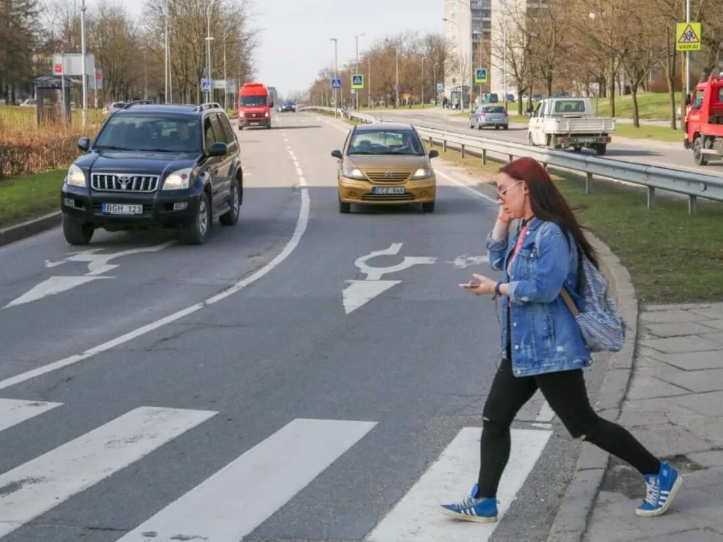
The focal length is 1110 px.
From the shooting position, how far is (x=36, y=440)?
6388 millimetres

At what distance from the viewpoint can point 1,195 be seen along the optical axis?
20.6 metres

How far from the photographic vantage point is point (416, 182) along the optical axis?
1986cm

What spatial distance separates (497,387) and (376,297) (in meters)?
6.65

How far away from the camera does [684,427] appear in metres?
6.30

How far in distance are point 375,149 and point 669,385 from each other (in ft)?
46.3

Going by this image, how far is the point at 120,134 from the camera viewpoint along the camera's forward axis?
16.7 metres

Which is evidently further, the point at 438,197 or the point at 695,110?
the point at 695,110

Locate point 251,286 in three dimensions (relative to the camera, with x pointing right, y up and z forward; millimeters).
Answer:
(-1226, -177, 12321)

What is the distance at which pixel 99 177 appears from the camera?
50.1 ft

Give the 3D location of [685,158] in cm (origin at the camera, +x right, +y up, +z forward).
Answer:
(1035, 361, 3546)

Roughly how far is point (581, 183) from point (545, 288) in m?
20.4

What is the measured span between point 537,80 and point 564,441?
75.1 m

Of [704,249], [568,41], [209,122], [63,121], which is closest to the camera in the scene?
[704,249]

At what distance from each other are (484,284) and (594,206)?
14103 mm

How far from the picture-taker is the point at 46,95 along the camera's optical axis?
37.0 metres

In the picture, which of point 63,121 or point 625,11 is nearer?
point 63,121

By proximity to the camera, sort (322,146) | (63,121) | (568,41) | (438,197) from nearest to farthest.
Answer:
(438,197), (63,121), (322,146), (568,41)

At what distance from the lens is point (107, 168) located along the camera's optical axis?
602 inches

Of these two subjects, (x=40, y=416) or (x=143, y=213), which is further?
(x=143, y=213)

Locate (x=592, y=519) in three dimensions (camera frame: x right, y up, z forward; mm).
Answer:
(1012, -1091, 4862)

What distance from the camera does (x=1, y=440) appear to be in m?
6.37

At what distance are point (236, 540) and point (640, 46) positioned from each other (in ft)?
173
